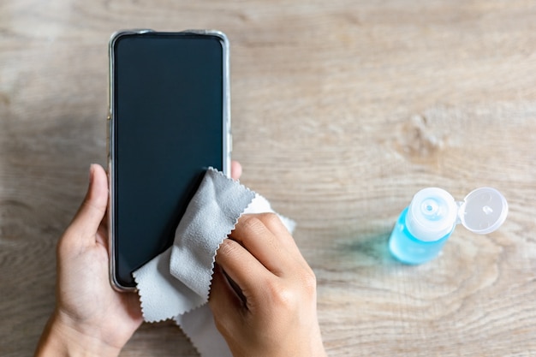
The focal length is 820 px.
Query: Is the camera more than 80 cm away from the smartphone?
Result: no
Query: is the camera less than 100 cm away from the spot at pixel (471, 245)
Result: yes
Query: Estimate depth: the bottle cap. A rough figure will do. Reply in plain English.
Result: Depth: 48 cm.
Query: What is the true 3D distance from the smartphone at (162, 135) to the bottle cap at (483, 211)? A rough figure will do. Reply in plain English.
Result: Best guess: 20 cm.
Query: Depth reading at the small plastic bottle at (443, 221)? A rough figure will do. Reply in plain English.
Result: Approximately 48 cm.
Query: What is the distance between the spot at pixel (340, 177) and the small plastic bottle at (443, 221), measured point to point? A rough figure will do. Reply in plain English.
Result: My estimate is 9 cm.
Query: What's the 3D distance the spot at pixel (471, 245) to the spot at pixel (244, 3)? A rough figure will do. Reply in plain English.
Result: My estimate is 23 cm.
